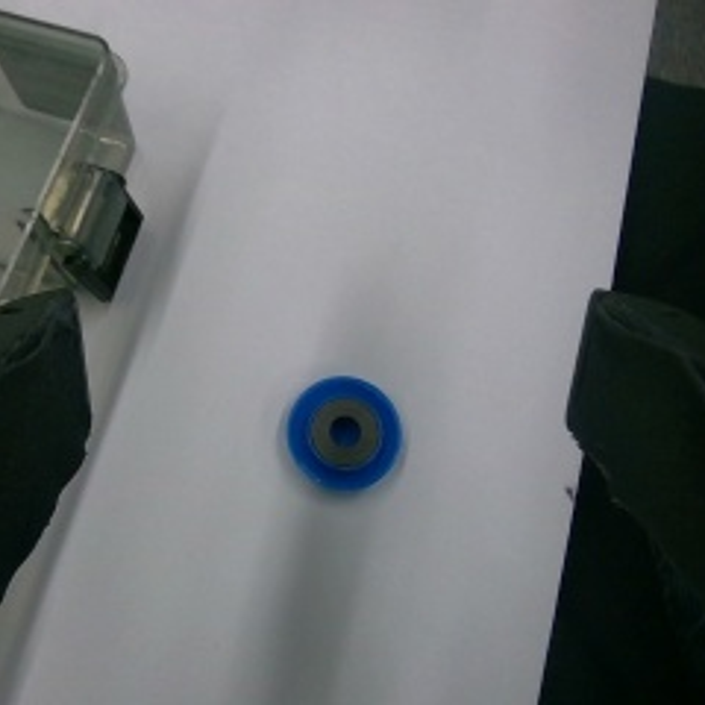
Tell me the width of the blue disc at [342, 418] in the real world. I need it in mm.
~29 millimeters

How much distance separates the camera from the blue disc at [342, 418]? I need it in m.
~0.168 meters

